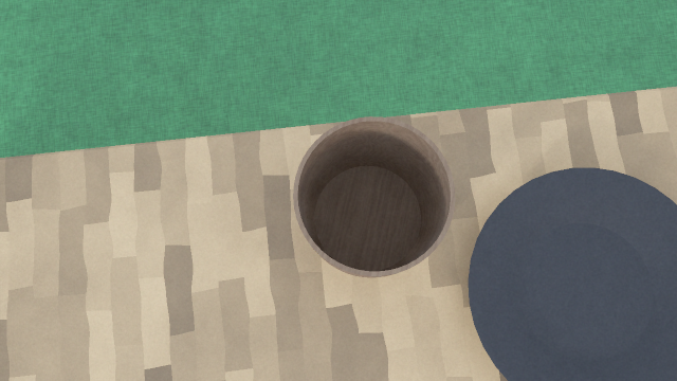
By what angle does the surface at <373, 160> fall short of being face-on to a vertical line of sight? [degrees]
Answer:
85 degrees.
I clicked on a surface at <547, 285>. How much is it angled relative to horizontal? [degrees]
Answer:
0 degrees.
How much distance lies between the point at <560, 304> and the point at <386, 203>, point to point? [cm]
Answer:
12 cm.
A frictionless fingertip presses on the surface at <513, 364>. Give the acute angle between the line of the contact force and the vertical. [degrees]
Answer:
22 degrees.
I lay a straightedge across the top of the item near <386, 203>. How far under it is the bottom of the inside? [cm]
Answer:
9 cm.
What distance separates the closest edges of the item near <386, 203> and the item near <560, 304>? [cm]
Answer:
3 cm.
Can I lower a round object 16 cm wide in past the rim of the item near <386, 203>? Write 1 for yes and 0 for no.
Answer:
0
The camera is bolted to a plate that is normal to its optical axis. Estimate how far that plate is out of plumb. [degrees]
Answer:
80 degrees.
